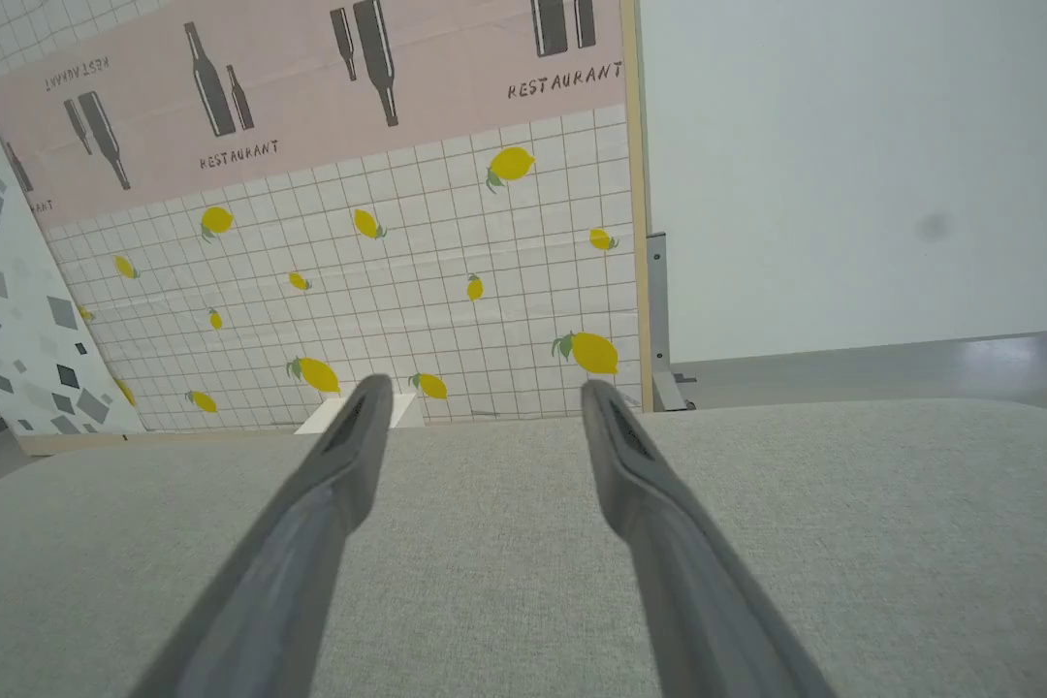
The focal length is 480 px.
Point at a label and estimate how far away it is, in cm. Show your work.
Location: (561, 80)
Endpoints: (508, 92), (621, 69)
Size in the image = sqrt((621 - 508)^2 + (92 - 69)^2) = 115 px
Physical size: about 16.6 cm
Distance = focal length * physical size / size in the image = 480 * 16.6 / 115 = 69.3 cm
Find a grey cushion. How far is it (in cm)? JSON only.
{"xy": [898, 507], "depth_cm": 26.0}
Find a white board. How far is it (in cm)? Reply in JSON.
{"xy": [868, 124], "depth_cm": 78.0}
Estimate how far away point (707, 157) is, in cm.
85.2
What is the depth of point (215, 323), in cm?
102.2
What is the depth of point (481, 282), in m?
0.857
